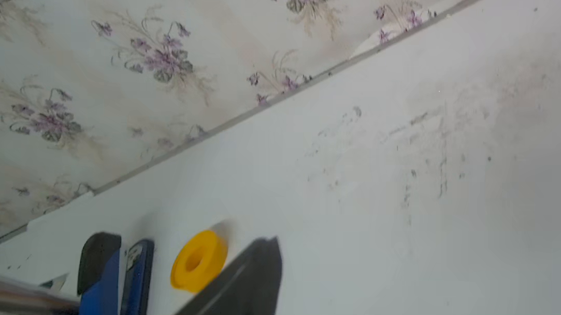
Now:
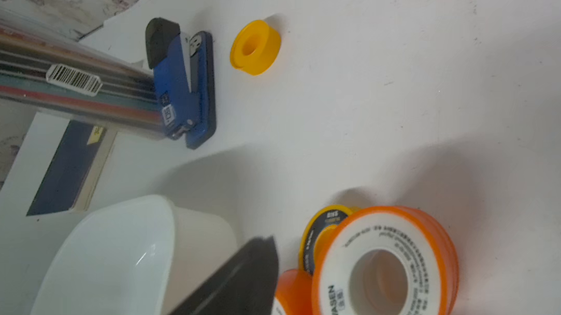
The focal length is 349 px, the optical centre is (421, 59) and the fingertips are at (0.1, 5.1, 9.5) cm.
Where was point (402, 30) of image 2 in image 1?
[346, 241]
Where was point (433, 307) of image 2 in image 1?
out of view
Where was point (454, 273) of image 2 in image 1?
out of view
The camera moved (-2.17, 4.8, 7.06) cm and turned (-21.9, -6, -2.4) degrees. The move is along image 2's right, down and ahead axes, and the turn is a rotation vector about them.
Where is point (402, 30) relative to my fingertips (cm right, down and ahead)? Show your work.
Match in image 1: (346, 241)
Lens distortion: small, but non-square pixels can throw off triangulation
Depth by eye ≈ 31.4 cm
Right of the camera ≈ -1.7 cm
Down from the camera ≈ -2.4 cm
Offset = (right, down, depth) - fingertips = (-1.7, -2.4, 31.4) - (0.1, 5.1, 9.5) = (-1.8, -7.5, 21.9) cm
Between the fingers? no
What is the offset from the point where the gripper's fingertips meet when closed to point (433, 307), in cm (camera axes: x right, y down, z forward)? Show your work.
Match in image 1: out of view, so can't triangulate
Depth by eye ≈ 16.8 cm
Right of the camera ≈ 0.6 cm
Down from the camera ≈ 11.2 cm
Offset = (right, down, depth) - fingertips = (0.6, 11.2, 16.8) - (0.1, 5.1, 9.5) = (0.5, 6.1, 7.3) cm
Between the fingers? no
